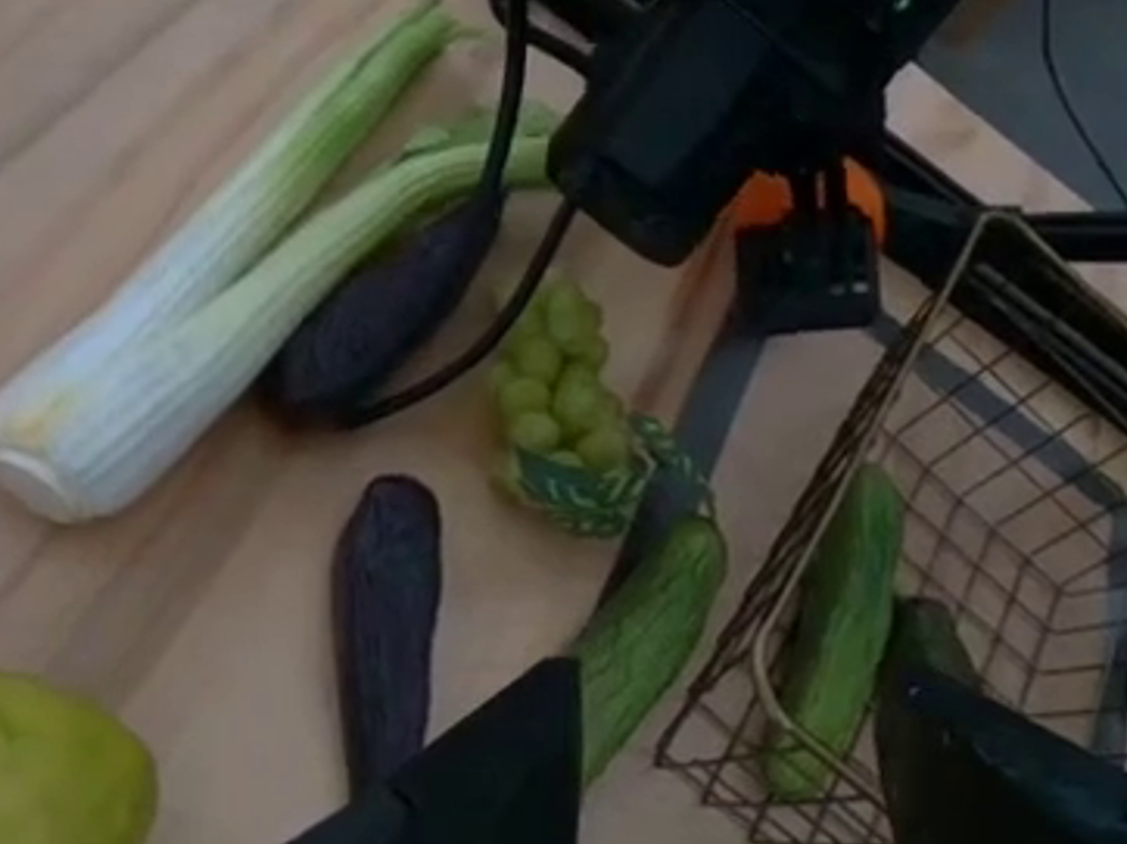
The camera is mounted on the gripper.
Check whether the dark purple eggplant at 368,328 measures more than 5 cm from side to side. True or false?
False

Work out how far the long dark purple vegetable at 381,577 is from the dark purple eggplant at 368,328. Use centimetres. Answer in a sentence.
distance from the long dark purple vegetable at 381,577 to the dark purple eggplant at 368,328 is roughly 10.2 cm

